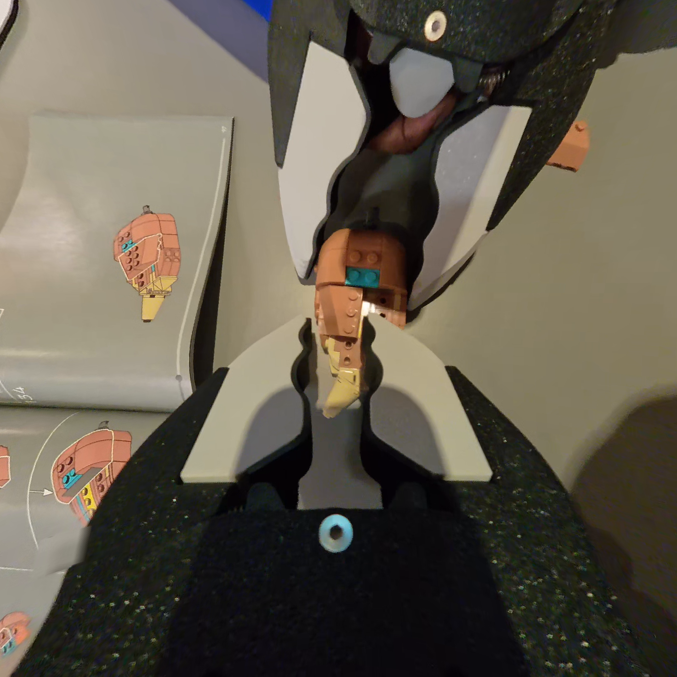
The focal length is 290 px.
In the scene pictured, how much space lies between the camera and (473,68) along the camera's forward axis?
9.0 centimetres

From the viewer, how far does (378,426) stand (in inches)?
2.91

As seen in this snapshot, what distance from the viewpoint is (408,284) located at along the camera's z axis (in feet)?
0.51

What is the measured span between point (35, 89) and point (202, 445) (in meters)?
0.27

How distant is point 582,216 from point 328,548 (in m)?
0.21

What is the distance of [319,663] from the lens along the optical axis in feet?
0.12

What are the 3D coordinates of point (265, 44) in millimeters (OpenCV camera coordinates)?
(-46, -186, 181)

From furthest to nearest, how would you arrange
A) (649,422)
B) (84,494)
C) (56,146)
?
1. (56,146)
2. (649,422)
3. (84,494)

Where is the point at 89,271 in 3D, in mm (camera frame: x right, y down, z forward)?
(-135, -37, 157)

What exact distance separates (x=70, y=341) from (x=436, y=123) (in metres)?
0.21

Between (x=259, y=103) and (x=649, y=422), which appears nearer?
(x=649, y=422)

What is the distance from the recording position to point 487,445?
0.07 metres

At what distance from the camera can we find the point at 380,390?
85mm

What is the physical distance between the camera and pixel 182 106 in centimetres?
18.0

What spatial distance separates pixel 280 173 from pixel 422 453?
119mm

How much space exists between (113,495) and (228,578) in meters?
0.03

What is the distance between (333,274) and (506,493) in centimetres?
10.7

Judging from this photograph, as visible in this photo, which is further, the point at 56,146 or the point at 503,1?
the point at 56,146

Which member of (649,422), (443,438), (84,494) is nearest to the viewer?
(443,438)

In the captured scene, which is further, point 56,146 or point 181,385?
point 56,146

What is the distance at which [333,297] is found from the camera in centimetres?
14.1

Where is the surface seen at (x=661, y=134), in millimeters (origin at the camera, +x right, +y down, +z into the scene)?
(190, -120, 167)

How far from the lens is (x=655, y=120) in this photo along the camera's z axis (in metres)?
0.17
